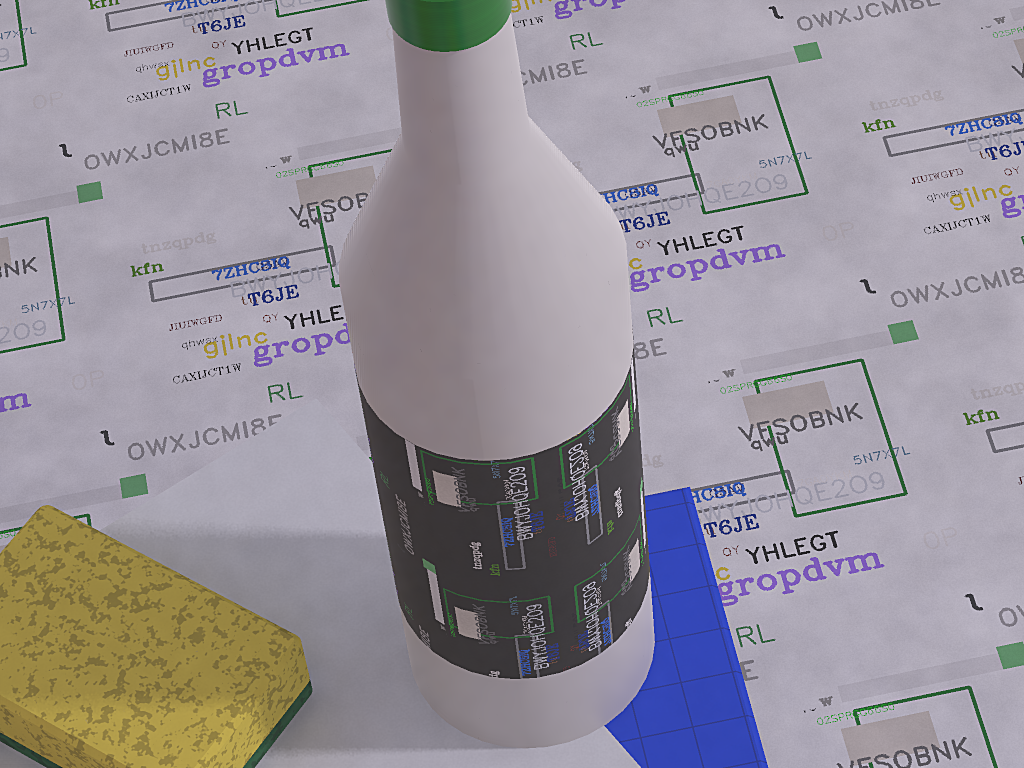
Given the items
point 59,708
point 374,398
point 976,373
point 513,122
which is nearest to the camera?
point 513,122

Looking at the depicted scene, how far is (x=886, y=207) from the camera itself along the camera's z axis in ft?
6.34

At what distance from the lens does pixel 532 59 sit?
2024 millimetres

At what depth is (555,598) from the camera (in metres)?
0.91

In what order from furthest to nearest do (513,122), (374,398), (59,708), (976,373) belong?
1. (976,373)
2. (59,708)
3. (374,398)
4. (513,122)

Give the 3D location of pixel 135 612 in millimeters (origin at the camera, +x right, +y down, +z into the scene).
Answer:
(-114, 69, 980)

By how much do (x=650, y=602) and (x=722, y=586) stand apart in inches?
31.98

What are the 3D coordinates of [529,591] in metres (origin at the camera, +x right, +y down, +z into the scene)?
(0.005, 0.058, 0.908)

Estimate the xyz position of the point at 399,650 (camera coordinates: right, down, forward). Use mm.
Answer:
(-35, 82, 1001)

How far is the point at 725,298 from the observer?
1.90 metres

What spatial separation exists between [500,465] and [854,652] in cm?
91.9

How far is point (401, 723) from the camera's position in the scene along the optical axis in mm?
985

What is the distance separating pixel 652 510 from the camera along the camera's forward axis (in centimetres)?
102.5

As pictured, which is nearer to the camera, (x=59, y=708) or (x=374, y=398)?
(x=374, y=398)

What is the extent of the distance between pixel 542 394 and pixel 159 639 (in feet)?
0.63

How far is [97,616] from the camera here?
0.98 meters

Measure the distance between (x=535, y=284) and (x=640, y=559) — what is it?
0.483ft

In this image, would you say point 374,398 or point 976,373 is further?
point 976,373

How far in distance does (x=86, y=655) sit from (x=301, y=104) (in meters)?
1.07

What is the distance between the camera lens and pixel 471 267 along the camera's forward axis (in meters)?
0.81

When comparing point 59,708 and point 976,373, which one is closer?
point 59,708

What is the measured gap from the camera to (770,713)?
173.0cm

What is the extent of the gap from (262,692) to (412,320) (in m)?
0.18
